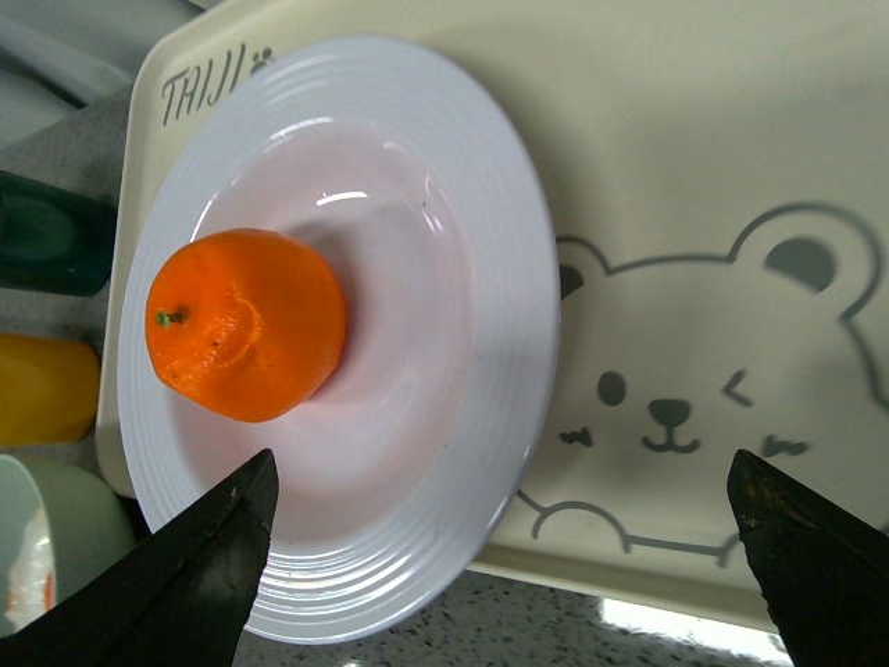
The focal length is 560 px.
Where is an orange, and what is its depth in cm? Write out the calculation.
Location: (245, 309)
Edges: (150, 288), (339, 355)
Span in pixels = √((339 - 150)² + (355 - 288)²) = 201 px
Real span ≈ 7.2 cm
Depth = focal length × real span / span in pixels = 560 × 7.2 / 201 = 20.1 cm
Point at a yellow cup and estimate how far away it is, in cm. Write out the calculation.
Location: (47, 375)
Edges: (50, 339), (50, 442)
Span in pixels = 442 - 339 = 103 px
Real span ≈ 6.2 cm
Depth = focal length × real span / span in pixels = 560 × 6.2 / 103 = 33.7 cm
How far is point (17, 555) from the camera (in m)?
0.308
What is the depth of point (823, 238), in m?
0.146
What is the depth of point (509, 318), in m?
0.166
